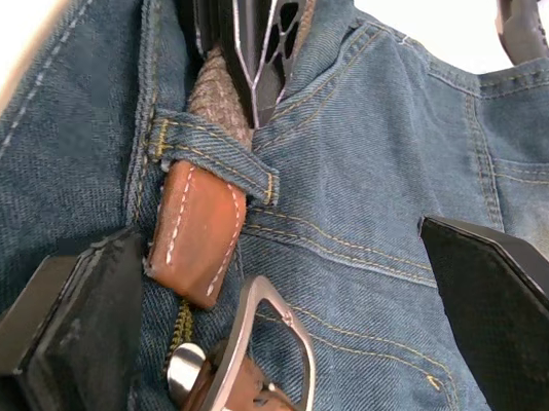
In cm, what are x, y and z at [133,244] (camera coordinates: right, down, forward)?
(-2.9, 0.8, 8.3)

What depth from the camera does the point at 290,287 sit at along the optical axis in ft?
0.416

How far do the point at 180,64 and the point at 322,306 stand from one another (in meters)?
0.088

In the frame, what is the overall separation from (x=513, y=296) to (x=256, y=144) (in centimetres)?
8.8

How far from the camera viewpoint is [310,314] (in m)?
0.130

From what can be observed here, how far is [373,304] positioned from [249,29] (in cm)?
10.6

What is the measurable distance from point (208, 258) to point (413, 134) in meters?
0.136

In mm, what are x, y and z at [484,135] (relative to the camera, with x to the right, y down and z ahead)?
(127, -43, 247)

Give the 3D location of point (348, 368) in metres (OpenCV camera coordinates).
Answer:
(0.025, 0.055, 0.136)

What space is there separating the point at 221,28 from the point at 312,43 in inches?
2.41

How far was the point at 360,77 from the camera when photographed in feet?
0.610

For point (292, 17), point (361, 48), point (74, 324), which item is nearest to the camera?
point (74, 324)

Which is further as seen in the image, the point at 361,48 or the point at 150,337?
the point at 361,48

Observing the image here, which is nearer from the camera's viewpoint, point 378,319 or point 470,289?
point 470,289

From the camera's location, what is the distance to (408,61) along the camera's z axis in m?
0.217

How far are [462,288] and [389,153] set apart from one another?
10.8 cm

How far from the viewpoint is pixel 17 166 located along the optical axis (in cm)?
8.6

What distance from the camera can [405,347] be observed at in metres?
0.157

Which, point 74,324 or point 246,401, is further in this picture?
point 246,401

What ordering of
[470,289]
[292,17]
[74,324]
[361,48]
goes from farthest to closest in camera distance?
[361,48]
[292,17]
[470,289]
[74,324]

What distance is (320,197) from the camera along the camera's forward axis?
0.465 ft

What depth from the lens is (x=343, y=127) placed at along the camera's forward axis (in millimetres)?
168

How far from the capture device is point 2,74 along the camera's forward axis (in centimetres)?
9.7
